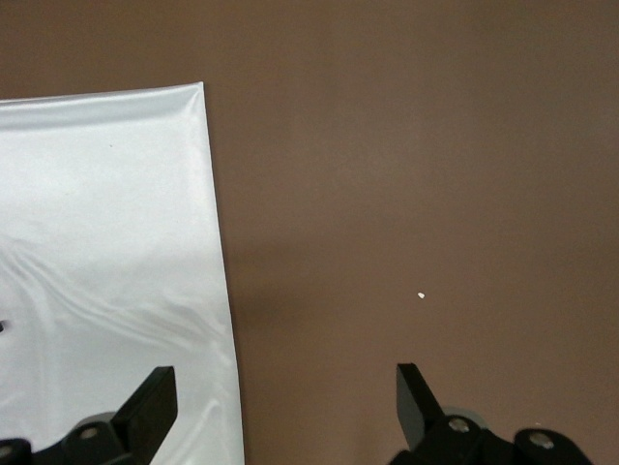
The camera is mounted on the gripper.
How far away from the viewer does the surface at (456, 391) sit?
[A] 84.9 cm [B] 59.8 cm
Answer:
B
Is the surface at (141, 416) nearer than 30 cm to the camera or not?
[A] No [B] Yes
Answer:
B
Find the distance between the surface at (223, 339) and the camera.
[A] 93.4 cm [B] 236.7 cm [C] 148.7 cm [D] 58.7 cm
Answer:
D
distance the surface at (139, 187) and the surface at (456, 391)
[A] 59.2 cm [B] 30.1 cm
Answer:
A
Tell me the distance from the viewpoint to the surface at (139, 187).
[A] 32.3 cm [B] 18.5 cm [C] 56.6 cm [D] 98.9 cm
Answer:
C
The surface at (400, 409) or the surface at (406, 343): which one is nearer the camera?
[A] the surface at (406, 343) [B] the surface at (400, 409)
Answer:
B
